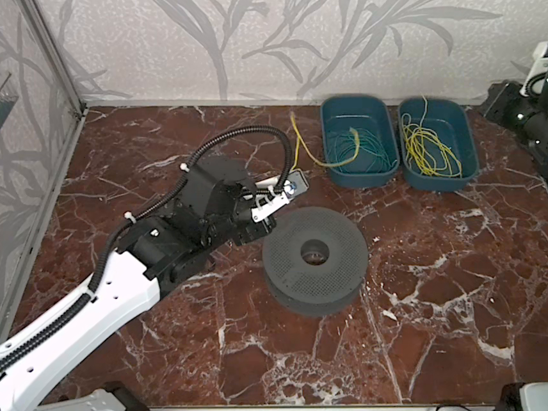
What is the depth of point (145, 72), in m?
1.204
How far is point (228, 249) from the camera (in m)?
0.975
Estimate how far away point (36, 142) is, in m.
1.099
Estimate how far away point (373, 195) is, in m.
1.062
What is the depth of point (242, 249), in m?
0.975
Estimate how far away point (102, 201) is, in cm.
105.0
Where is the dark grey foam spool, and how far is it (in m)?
(328, 288), 0.853 m
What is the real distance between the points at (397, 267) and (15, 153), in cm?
83.9
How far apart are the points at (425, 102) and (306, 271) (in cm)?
54.1
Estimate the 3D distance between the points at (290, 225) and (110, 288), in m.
0.487
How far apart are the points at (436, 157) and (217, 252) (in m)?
0.554
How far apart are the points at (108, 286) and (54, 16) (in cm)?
80.7
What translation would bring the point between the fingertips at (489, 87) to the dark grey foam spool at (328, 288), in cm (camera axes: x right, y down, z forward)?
-26.9, 35.8, 4.9
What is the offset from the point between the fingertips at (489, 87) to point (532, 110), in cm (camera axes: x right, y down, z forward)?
-0.1, 5.0, -13.9
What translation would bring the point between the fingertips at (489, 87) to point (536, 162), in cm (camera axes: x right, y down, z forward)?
-3.2, 12.0, -20.7
